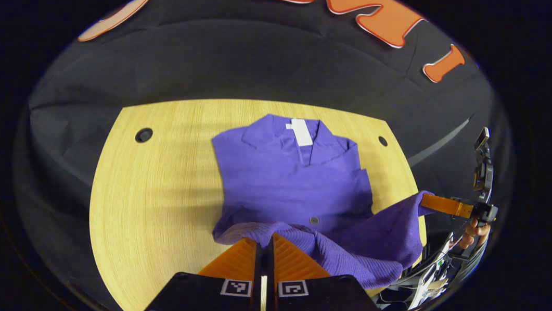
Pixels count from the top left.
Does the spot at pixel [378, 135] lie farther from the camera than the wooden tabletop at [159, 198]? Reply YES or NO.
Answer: YES
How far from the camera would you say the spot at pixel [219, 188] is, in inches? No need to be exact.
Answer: About 14 in.
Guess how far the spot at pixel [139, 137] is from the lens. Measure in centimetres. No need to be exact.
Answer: 36 cm or so.
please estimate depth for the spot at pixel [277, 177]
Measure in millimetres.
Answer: Depth: 397 mm.
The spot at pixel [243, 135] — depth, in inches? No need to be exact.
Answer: It's roughly 18 in from the lens.
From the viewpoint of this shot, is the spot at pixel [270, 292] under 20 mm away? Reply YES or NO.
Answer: NO
